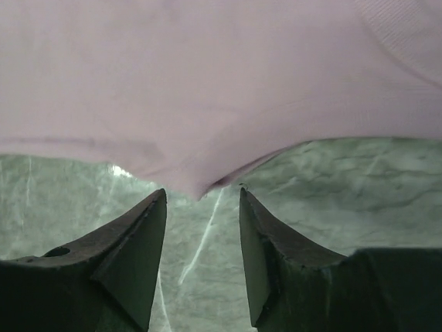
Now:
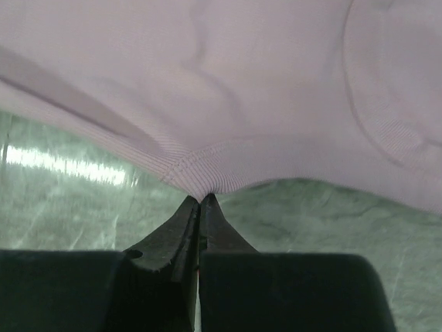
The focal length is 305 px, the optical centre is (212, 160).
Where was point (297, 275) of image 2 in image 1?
on the gripper
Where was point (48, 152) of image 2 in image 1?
[92, 178]
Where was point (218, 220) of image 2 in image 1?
on the gripper
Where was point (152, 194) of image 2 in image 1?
[177, 204]
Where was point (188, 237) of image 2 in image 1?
on the gripper
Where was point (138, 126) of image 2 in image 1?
[151, 145]
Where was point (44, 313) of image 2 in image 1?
on the gripper
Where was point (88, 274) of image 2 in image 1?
on the gripper
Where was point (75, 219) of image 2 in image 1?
hidden
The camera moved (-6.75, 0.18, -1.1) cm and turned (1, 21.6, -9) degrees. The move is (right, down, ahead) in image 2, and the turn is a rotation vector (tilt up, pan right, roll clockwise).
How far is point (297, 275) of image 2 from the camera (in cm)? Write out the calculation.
Match in image 1: it moves with the camera, so can't triangulate
Depth by eye ~ 3.2 cm
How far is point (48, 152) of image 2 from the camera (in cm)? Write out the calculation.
Match in image 1: (92, 178)
Lens distortion: small
With the camera's turn undone = (92, 178) rotated by (-1, -21.6, 9) degrees = (-75, 154)
Parallax in x = -75 - 48 = -123 px
Pixels from centre = -75 - 212 = -287 px
Depth = (focal length * move right - pixels from centre * move ahead) / parallax = (305 * (-6.75) - (-287) * (-1.1)) / (-123) = (-2058.75 - 315.7) / (-123) = -2374.45 / (-123) = 19.3 cm
